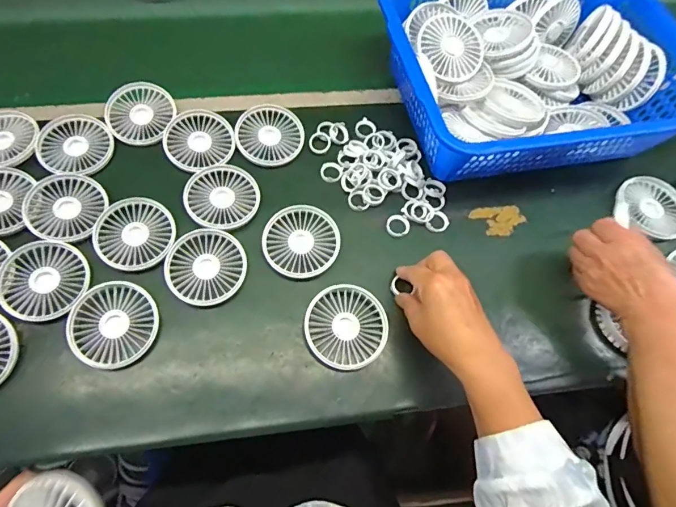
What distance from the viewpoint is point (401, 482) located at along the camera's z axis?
1021 millimetres

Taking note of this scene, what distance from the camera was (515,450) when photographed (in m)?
0.35

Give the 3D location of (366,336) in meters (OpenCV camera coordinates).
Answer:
(0.028, 0.087, 0.457)

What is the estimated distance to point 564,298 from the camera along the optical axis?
520mm

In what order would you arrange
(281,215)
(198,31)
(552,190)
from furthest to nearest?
(198,31) > (552,190) > (281,215)

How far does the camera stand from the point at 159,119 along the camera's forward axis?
53.7 centimetres

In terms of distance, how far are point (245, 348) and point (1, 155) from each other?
0.37 metres

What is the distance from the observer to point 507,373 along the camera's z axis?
0.38 m

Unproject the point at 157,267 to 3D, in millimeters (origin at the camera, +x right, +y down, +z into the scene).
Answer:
(-198, 16, 453)

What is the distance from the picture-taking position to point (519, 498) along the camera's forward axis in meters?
0.35

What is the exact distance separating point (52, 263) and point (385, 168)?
0.39 m

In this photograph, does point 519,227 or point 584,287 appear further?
point 519,227

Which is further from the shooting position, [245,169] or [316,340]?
[245,169]

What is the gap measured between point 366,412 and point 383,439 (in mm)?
680

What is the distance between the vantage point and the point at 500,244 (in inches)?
20.95

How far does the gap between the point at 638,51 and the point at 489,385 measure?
1.577 feet

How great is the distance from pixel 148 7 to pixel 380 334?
0.61 m

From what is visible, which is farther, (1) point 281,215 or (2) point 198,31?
(2) point 198,31

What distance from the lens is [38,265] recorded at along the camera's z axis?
433 millimetres

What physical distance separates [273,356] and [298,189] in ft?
0.67

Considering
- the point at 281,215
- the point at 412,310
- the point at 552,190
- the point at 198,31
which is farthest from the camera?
the point at 198,31

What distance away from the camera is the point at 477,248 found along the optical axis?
52.6 cm

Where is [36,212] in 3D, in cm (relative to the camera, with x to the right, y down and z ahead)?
(-33.4, -4.5, 44.9)
